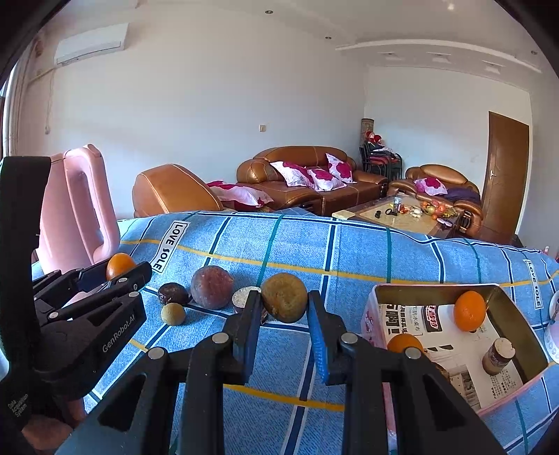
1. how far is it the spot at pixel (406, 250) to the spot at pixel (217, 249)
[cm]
26
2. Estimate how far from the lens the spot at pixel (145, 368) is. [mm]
55
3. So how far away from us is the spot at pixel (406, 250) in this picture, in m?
0.25
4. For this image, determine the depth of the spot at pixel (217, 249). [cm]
29
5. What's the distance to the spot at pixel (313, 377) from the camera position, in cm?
15
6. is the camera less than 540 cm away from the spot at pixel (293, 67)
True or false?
true
